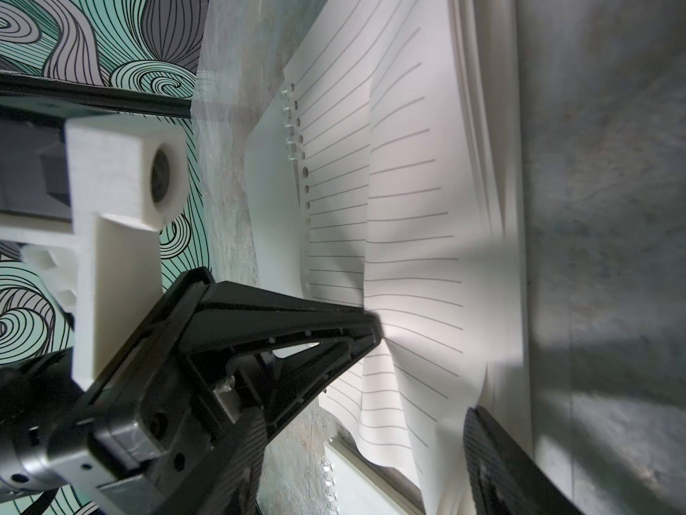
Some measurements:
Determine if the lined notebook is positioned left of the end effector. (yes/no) no
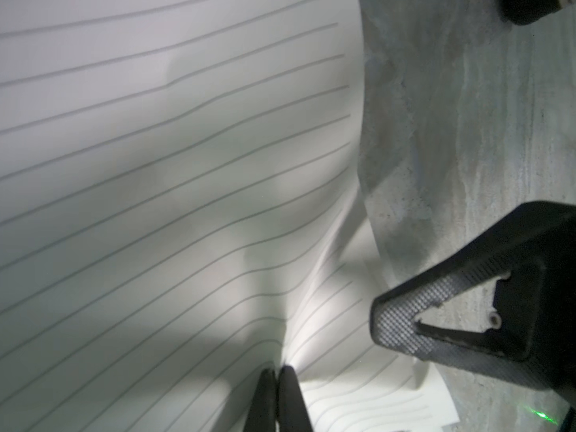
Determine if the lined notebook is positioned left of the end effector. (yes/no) yes
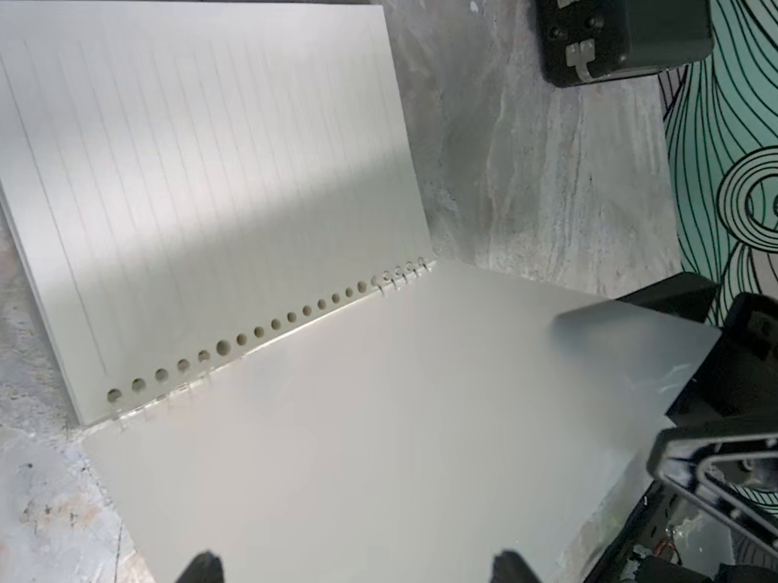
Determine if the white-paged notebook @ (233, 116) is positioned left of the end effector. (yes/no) yes
